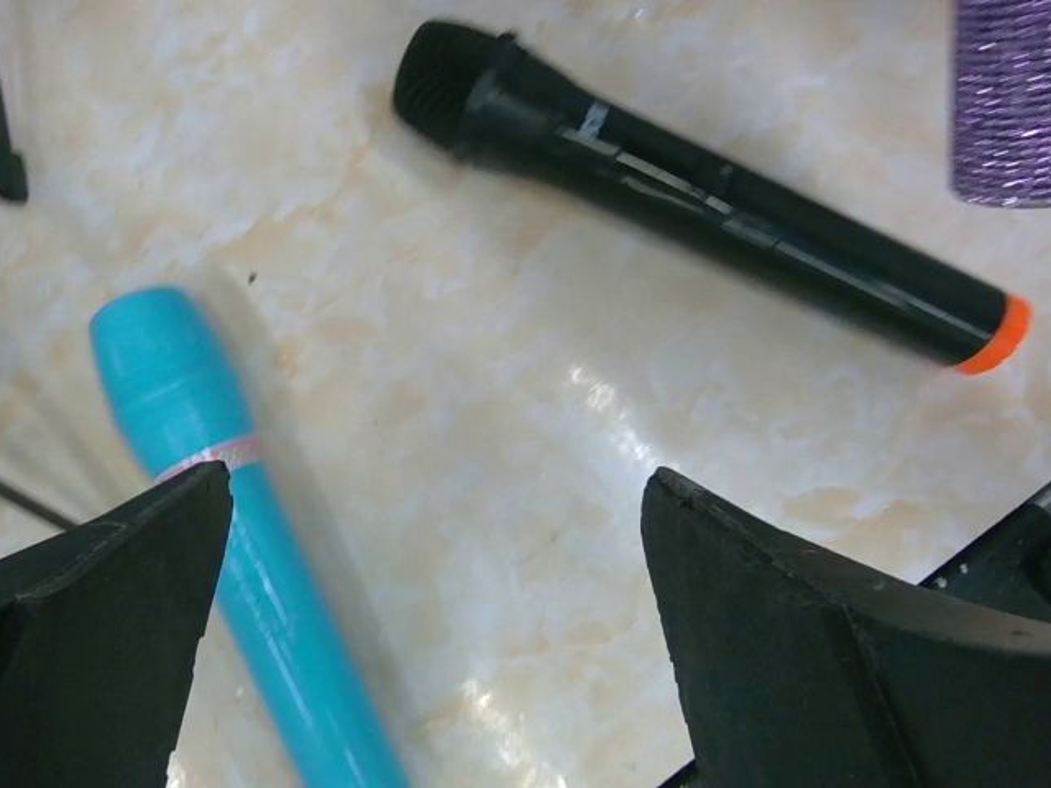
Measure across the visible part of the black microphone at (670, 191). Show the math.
Real size: about 24.2 cm
Edge pixels: (406, 54), (999, 363)
Size in pixels = sqrt((999 - 406)^2 + (363 - 54)^2) = 669 px
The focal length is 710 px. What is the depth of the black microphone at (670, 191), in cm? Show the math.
Distance from the camera = focal length * real size / size in pixels = 710 * 24.2 / 669 = 25.7 cm
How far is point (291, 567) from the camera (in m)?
0.24
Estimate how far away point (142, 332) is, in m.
0.24
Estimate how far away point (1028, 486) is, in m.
0.27
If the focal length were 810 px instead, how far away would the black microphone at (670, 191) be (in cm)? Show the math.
Distance from the camera = focal length * real size / size in pixels = 810 * 24.2 / 669 = 29.3 cm
